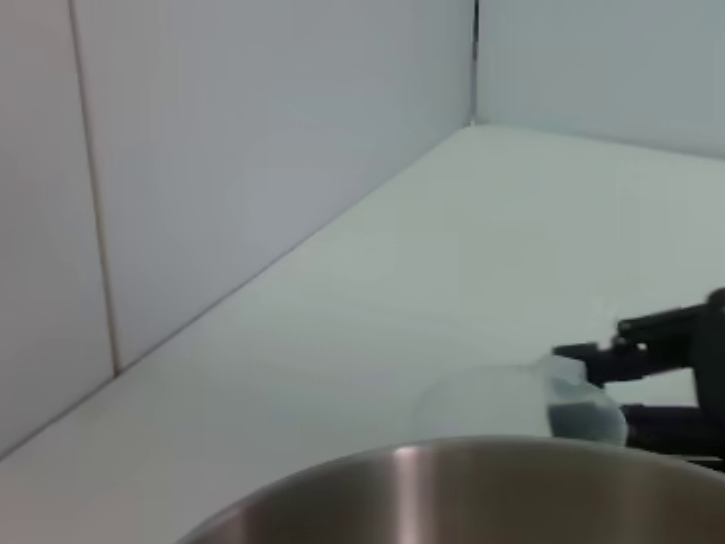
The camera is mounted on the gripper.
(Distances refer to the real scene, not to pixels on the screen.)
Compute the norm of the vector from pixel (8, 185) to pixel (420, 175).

approx. 355 mm

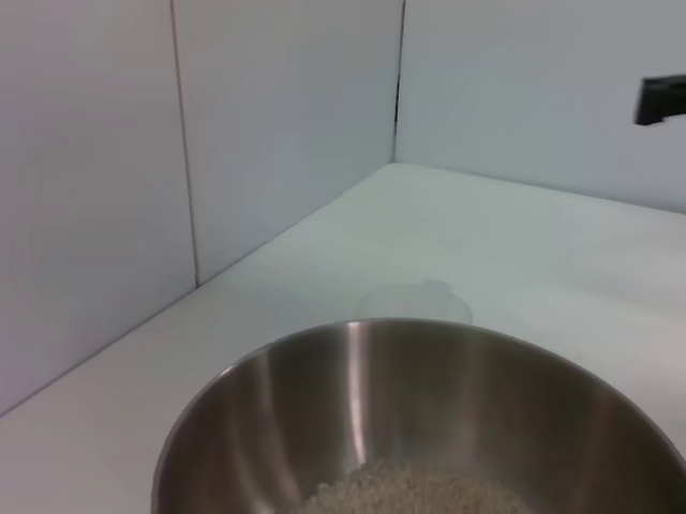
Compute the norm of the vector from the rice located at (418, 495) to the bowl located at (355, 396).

approx. 63 mm

